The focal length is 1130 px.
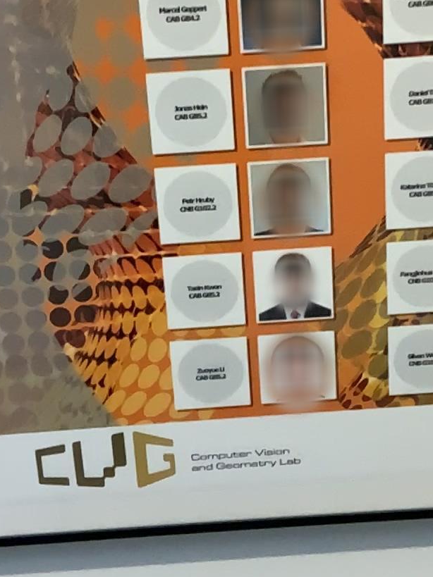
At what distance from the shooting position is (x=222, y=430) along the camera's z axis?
3.73ft

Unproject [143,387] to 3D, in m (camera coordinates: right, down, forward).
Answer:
(-0.07, 0.10, 1.12)

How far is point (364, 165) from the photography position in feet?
3.36

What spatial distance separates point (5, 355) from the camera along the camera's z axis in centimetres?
110

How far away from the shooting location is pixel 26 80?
3.26 ft

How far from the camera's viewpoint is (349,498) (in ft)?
3.85

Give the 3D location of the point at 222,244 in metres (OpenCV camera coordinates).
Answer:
(0.01, -0.04, 1.06)

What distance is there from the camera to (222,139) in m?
1.02

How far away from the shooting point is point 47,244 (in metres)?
1.06

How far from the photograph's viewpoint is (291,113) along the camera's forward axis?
101 centimetres

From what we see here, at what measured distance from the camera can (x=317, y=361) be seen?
1107 mm
